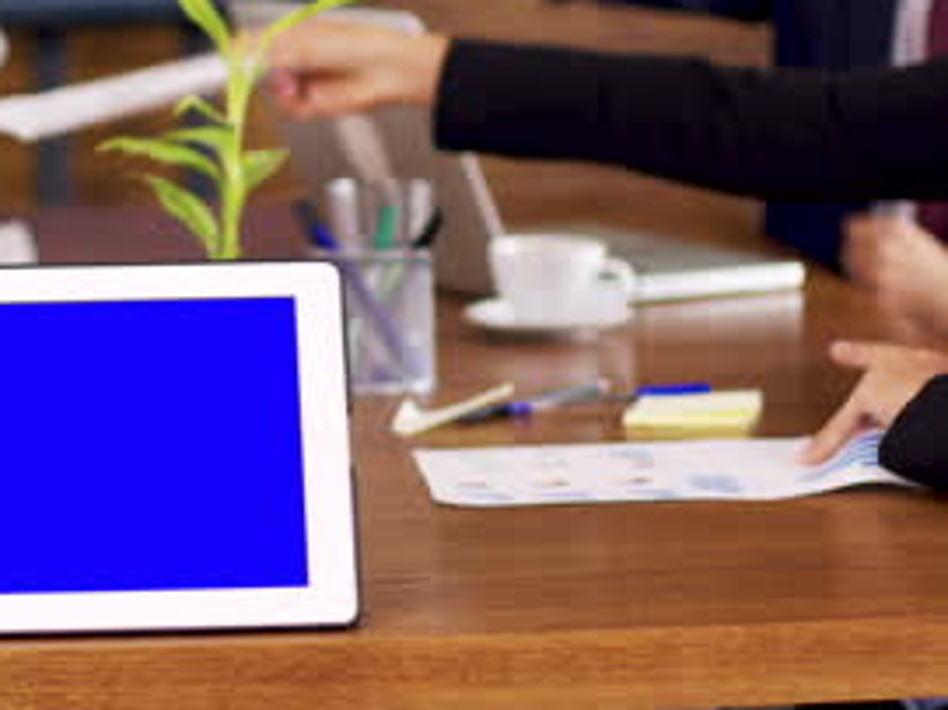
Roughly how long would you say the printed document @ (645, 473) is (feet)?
0.9
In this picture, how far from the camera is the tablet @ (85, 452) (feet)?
5.3
